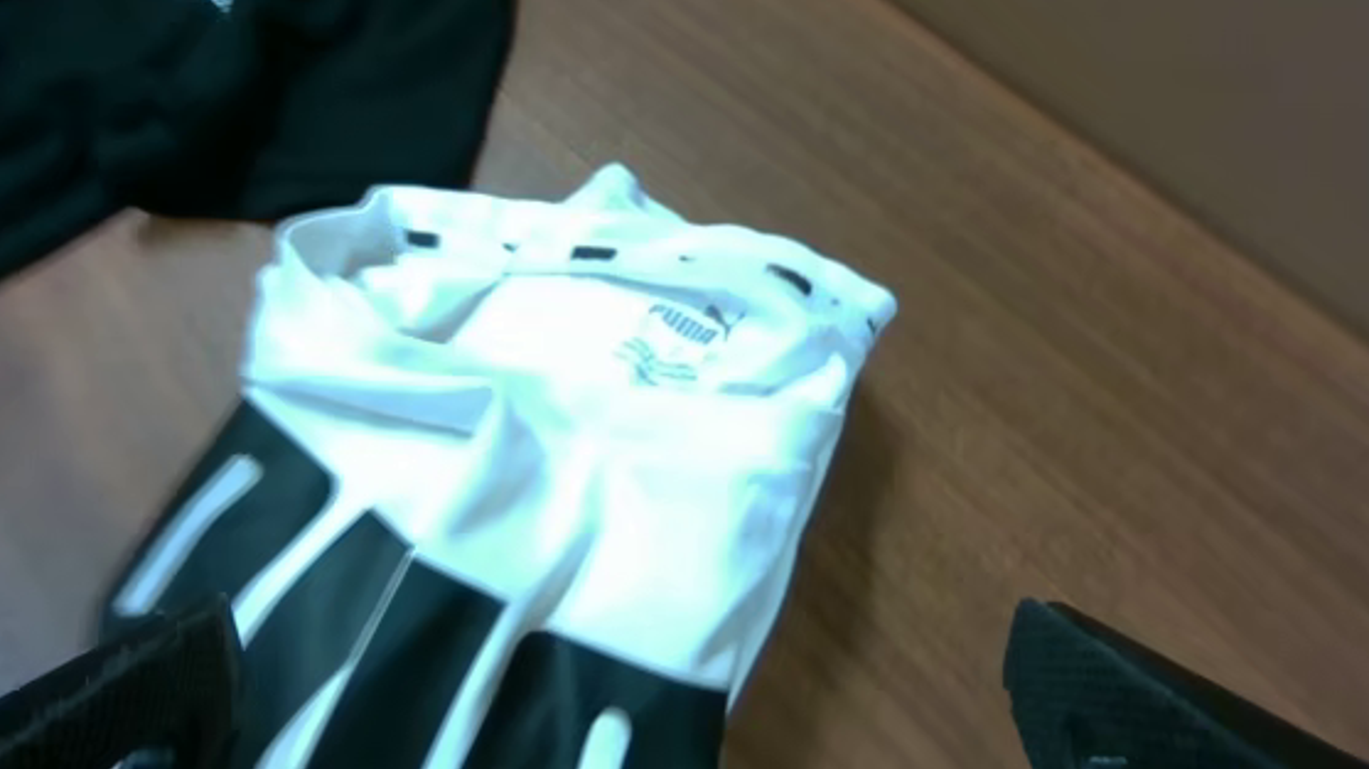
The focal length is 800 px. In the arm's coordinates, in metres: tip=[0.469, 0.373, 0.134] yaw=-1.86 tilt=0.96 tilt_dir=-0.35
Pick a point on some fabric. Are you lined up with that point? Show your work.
Fabric: pixel (591, 362)
Where the gripper would land, going straight down: (596, 734)
Gap right in the picture ≈ -0.006 m
Gap up in the picture ≈ 0.084 m
Picture right, in the arm's axes = (cos(yaw), sin(yaw)) = (cos(-1.86), sin(-1.86)) = (-0.285, -0.958)
Picture up, in the arm's axes = (-sin(yaw), cos(yaw)) = (0.958, -0.285)
Move = gap right × picture right + gap up × picture up = -0.006 × (-0.285, -0.958) + 0.084 × (0.958, -0.285) = (0.082, -0.018) m
Goal = tip + move = (0.469, 0.373) + (0.082, -0.018) = (0.551, 0.355) m
Distance to move = √(0.082² + (-0.018)²) = 0.084 m
Lined up (within 0.02 m)? 0.084 ≥ 0.02, so no
